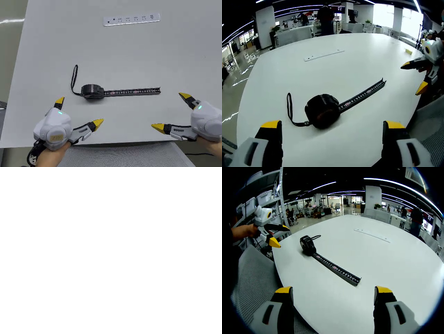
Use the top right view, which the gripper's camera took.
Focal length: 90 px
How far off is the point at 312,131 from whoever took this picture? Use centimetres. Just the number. 21.5
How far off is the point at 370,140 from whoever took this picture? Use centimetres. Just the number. 18.7
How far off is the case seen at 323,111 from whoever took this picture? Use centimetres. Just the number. 18.7
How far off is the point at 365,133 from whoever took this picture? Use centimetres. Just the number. 20.6
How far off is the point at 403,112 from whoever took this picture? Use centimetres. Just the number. 23.2
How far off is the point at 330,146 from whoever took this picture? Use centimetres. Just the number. 18.4
